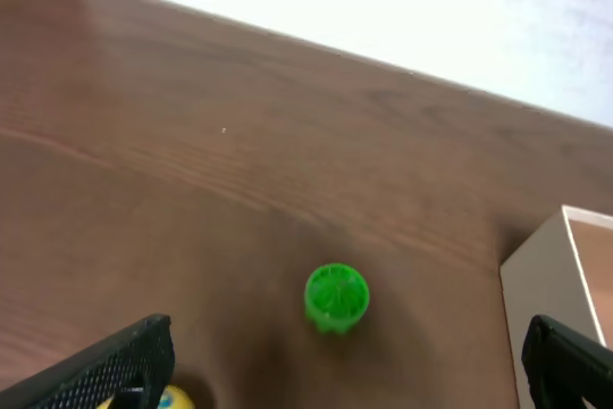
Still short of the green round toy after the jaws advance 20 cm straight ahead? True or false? false
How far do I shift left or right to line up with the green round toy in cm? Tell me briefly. Maybe 0.6 cm to the left.
